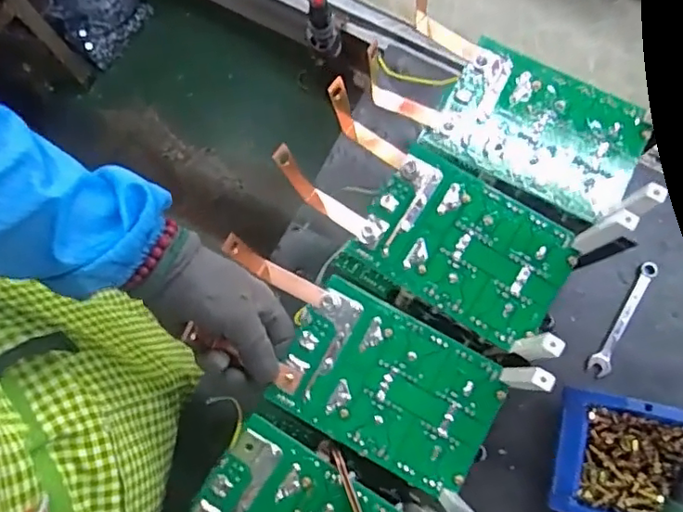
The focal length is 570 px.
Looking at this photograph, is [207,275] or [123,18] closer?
[207,275]

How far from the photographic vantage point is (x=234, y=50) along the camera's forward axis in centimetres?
140.3

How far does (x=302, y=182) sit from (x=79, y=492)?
288mm

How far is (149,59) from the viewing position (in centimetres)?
143.8

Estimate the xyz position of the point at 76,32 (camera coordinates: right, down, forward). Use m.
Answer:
(-0.639, -0.539, 1.376)

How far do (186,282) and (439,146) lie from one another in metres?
0.24

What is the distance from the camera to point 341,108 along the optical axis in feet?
1.58

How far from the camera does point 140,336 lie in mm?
546

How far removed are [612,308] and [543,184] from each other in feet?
0.60

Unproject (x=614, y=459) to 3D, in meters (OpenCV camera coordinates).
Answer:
(0.253, 0.188, 0.528)

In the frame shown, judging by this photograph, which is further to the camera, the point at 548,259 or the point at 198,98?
the point at 198,98

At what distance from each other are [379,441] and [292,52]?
45.21 inches

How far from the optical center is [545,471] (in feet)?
1.78

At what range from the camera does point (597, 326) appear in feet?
1.91

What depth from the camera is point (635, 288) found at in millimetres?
580

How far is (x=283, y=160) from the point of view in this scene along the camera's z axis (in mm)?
453

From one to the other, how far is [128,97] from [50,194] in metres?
1.20

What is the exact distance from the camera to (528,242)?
466 mm

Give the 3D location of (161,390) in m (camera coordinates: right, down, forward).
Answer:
(-0.159, 0.119, 0.505)

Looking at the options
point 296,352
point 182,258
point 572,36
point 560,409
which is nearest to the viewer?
point 182,258

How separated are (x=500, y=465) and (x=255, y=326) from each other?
0.30 m

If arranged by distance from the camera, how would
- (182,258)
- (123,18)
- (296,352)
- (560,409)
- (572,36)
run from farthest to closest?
(123,18)
(572,36)
(560,409)
(296,352)
(182,258)

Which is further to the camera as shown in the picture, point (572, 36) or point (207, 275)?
point (572, 36)
